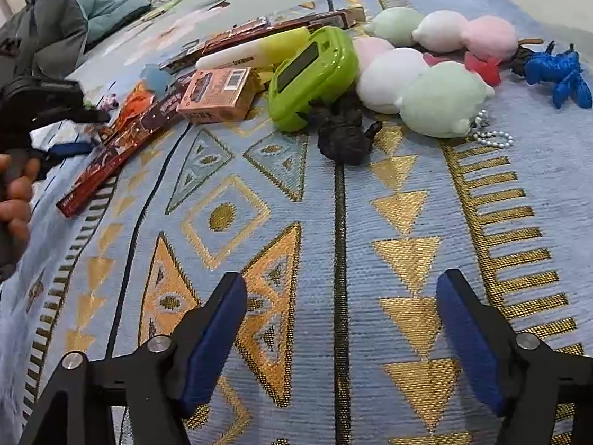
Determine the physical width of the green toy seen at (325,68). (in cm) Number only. 6.8
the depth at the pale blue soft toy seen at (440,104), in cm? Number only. 15.5
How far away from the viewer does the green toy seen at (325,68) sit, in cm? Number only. 17.5
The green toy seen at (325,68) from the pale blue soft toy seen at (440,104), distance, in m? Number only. 0.067
